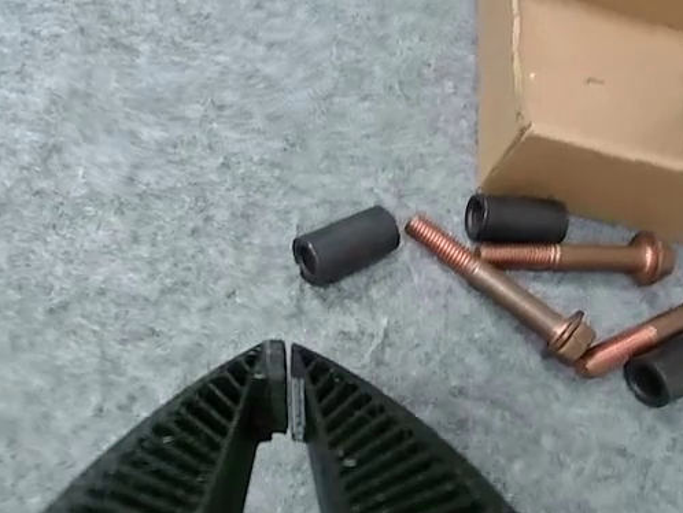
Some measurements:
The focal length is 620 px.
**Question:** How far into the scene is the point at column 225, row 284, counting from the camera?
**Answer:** Somewhere near 0.219 m.

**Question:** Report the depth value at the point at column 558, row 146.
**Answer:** I'd estimate 0.228 m.

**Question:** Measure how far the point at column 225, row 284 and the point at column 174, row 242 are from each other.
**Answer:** Close to 0.026 m.

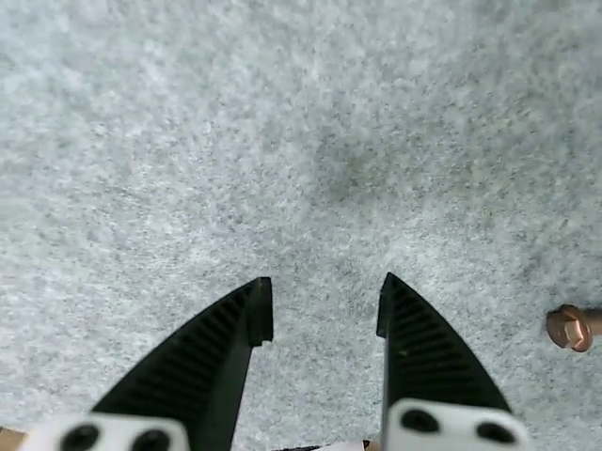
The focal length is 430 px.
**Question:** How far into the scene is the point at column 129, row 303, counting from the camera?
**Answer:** Somewhere near 0.186 m.

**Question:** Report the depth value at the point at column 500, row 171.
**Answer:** I'd estimate 0.162 m.

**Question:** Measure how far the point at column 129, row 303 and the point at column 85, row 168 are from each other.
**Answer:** Close to 0.064 m.

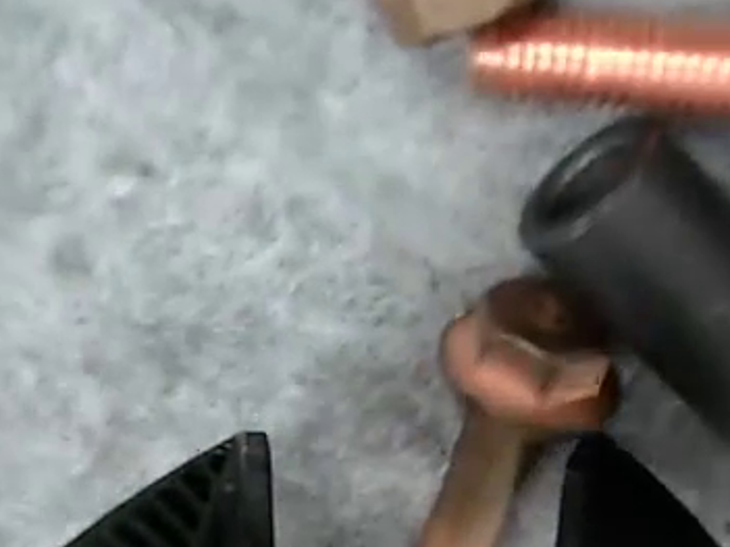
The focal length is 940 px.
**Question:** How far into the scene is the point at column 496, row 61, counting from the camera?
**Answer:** Somewhere near 0.103 m.

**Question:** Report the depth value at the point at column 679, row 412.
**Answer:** I'd estimate 0.129 m.

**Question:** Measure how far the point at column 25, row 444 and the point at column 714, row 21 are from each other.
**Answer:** Close to 0.111 m.

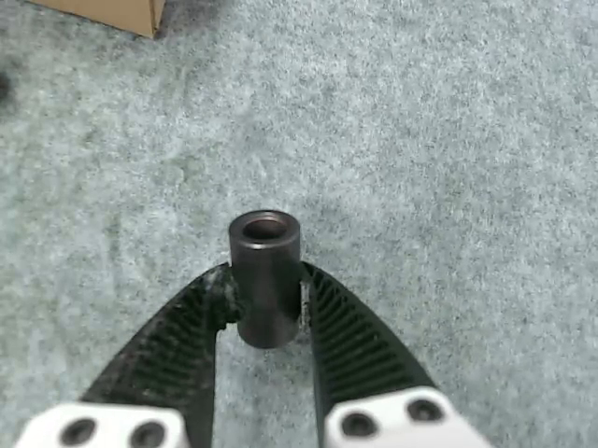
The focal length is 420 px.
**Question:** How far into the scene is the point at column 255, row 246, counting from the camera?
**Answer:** Somewhere near 0.111 m.

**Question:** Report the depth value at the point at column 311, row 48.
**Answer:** I'd estimate 0.181 m.

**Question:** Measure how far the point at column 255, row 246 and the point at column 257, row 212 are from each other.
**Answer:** Close to 0.017 m.

